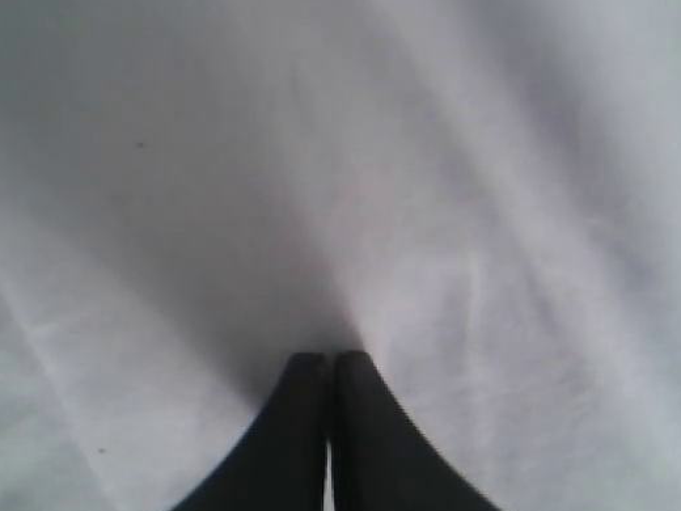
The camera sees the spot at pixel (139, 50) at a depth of 11 cm.
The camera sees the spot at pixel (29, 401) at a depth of 12 cm.
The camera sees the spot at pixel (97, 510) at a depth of 13 cm.
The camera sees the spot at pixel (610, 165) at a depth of 11 cm.
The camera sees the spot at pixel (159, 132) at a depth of 11 cm.
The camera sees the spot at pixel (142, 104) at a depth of 11 cm.
